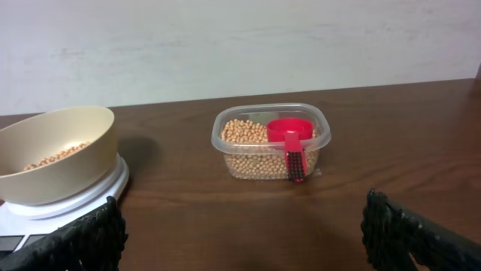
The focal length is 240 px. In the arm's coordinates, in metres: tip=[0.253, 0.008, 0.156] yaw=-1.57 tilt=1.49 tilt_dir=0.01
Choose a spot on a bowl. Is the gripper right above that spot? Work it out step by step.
Bowl: pixel (35, 138)
Where the gripper would land: below the picture
Error right in the picture ≈ -0.315 m
Error up in the picture ≈ 0.244 m
Picture right, in the arm's axes = (cos(yaw), sin(yaw)) = (cos(-1.57), sin(-1.57)) = (0.001, -1.000)
Picture up, in the arm's axes = (-sin(yaw), cos(yaw)) = (1.000, 0.001)
Move = error right × picture right + error up × picture up = -0.315 × (0.001, -1.000) + 0.244 × (1.000, 0.001) = (0.244, 0.315) m
New position = tip + move = (0.253, 0.008) + (0.244, 0.315) = (0.497, 0.323) m
Distance to move = √(0.244² + 0.315²) = 0.398 m
Lined up (within 0.02 m)? 0.398 ≥ 0.02, so no
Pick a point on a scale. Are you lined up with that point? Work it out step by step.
Scale: pixel (28, 222)
Where the gripper would land: below the picture
Error right in the picture ≈ -0.273 m
Error up in the picture ≈ 0.138 m
Picture right, in the arm's axes = (cos(yaw), sin(yaw)) = (cos(-1.57), sin(-1.57)) = (0.001, -1.000)
Picture up, in the arm's axes = (-sin(yaw), cos(yaw)) = (1.000, 0.001)
Move = error right × picture right + error up × picture up = -0.273 × (0.001, -1.000) + 0.138 × (1.000, 0.001) = (0.138, 0.273) m
New position = tip + move = (0.253, 0.008) + (0.138, 0.273) = (0.391, 0.281) m
Distance to move = √(0.138² + 0.273²) = 0.306 m
Lined up (within 0.02 m)? 0.306 ≥ 0.02, so no
